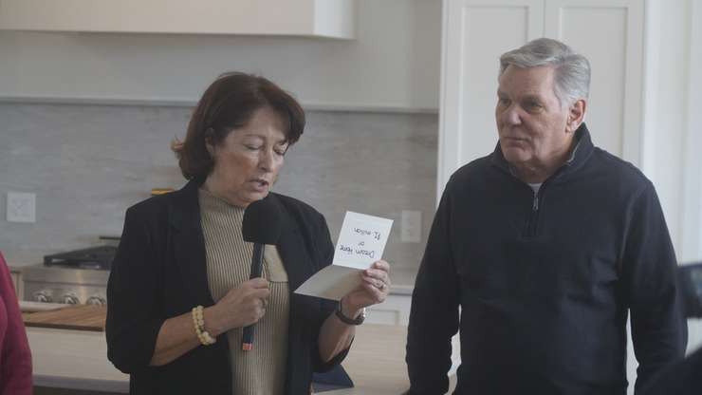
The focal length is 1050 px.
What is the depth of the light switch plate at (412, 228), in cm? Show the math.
Opposite edges: (411, 210), (411, 243)
Actual size ≈ 14.9 cm
Size in pixels = 243 − 210 = 33 px
Distance = focal length × actual size ÷ size in pixels = 1050 × 14.9 ÷ 33 = 474.1 cm
